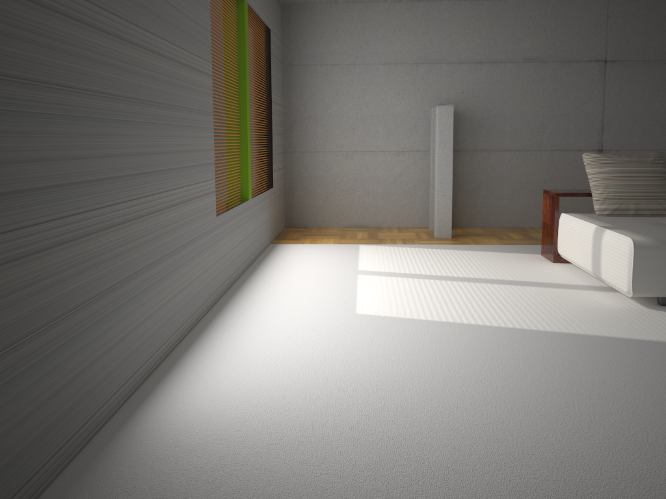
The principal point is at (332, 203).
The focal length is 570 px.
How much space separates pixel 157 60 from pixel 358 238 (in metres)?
4.56

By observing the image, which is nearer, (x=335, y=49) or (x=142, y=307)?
(x=142, y=307)

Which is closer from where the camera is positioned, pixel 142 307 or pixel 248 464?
pixel 248 464

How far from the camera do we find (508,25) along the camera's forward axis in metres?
7.89

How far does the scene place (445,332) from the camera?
3.74m

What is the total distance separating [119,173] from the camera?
2.69 m

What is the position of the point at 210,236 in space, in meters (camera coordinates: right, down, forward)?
(-0.91, 0.25, 4.28)

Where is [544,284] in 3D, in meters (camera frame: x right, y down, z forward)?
(1.82, 0.70, 4.95)

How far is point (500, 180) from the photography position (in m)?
8.13

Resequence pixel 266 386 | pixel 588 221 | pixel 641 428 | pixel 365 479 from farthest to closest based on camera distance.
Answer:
pixel 588 221 > pixel 266 386 > pixel 641 428 > pixel 365 479

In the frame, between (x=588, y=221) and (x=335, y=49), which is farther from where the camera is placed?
(x=335, y=49)

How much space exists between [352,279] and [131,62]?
9.73ft

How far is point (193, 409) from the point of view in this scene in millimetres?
2697

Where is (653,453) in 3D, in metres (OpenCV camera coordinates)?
(1.28, 1.00, 2.29)

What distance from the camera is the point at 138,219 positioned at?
2925mm

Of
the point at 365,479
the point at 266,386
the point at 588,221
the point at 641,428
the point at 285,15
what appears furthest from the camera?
the point at 285,15

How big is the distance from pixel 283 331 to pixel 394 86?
510 centimetres

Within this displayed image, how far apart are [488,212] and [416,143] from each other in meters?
1.42

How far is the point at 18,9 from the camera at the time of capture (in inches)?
75.2

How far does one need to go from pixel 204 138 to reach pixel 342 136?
4.23 meters

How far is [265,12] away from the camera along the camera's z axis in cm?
666

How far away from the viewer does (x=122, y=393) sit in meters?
2.73

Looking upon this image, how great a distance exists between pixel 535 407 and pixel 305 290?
96.7 inches
